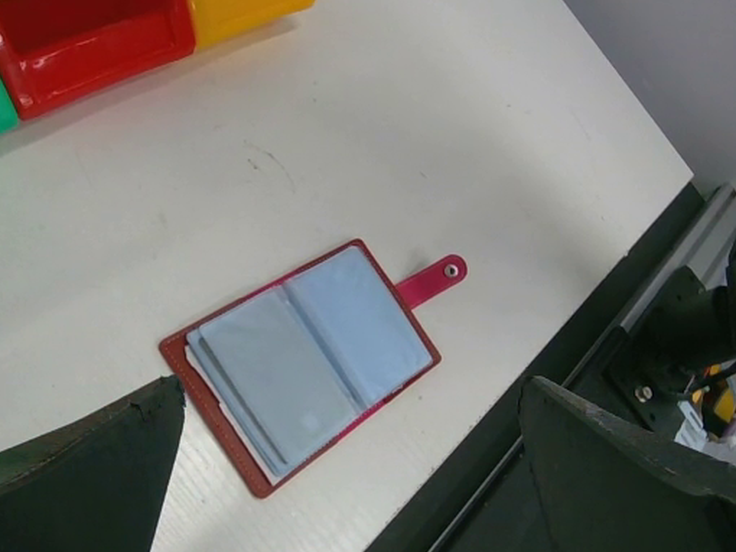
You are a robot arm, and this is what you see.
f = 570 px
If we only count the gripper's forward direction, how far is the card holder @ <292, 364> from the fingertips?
About 0.111 metres
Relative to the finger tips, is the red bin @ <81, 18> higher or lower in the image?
Higher
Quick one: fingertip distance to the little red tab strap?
About 0.260 metres
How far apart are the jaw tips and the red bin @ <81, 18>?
About 0.341 metres
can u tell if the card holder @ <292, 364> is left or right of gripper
Left
